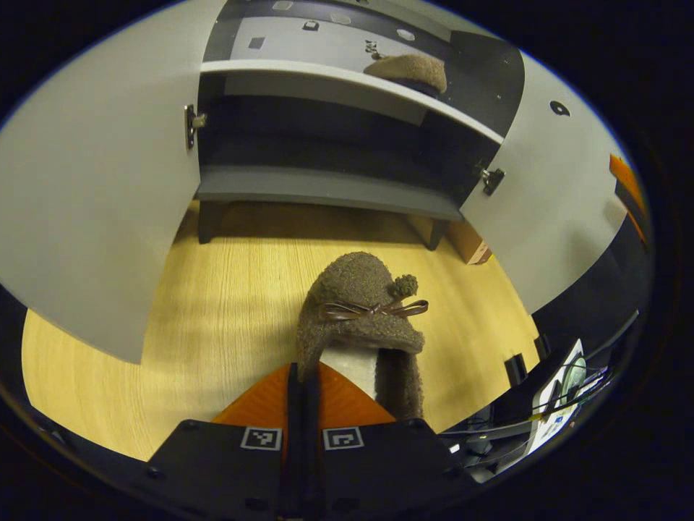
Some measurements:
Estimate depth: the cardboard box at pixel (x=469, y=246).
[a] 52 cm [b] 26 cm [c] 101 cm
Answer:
a
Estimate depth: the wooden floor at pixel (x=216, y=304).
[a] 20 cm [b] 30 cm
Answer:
b
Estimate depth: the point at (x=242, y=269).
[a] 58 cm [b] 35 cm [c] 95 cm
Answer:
b
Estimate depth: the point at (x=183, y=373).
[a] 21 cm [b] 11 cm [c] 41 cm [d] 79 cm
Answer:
a
